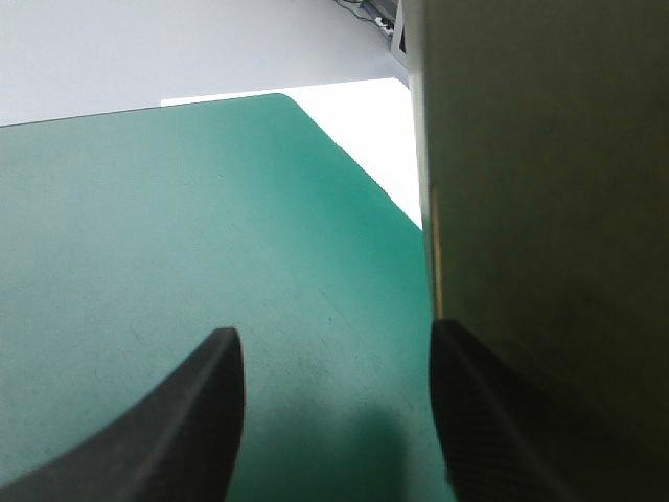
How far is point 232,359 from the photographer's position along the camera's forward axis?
10.7 centimetres

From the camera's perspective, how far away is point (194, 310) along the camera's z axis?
49.0 cm

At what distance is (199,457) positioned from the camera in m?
0.087

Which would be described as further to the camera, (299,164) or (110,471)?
(299,164)

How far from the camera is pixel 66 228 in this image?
52.2 cm

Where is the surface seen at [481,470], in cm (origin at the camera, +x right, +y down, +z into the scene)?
(2.5, 4.1, 8.6)

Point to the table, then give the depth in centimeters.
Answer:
[156, 229], 54.0 centimeters

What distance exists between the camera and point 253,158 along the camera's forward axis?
0.620 meters

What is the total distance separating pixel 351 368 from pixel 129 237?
262 mm

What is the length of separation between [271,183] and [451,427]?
0.507 meters

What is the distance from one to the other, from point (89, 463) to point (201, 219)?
50.1 centimetres

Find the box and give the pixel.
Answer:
(554, 209)

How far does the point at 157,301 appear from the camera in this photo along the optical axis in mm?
490

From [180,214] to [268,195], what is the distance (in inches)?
3.84

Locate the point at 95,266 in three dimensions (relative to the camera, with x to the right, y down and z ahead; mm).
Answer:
(-226, 39, 502)

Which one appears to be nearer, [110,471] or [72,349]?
[110,471]

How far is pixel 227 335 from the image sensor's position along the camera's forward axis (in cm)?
11.1

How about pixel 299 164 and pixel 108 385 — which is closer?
pixel 108 385

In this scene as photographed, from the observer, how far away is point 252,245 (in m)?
0.540
